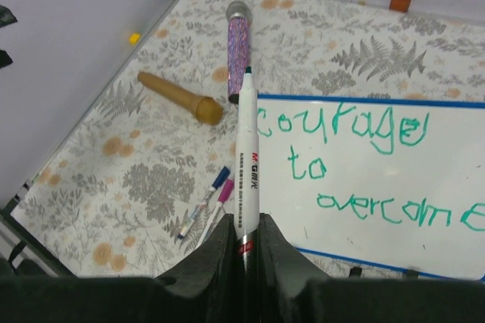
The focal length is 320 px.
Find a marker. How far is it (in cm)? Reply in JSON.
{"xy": [225, 173], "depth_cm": 53.7}
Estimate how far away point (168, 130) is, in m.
0.62
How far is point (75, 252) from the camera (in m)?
0.57
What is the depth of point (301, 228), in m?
0.43
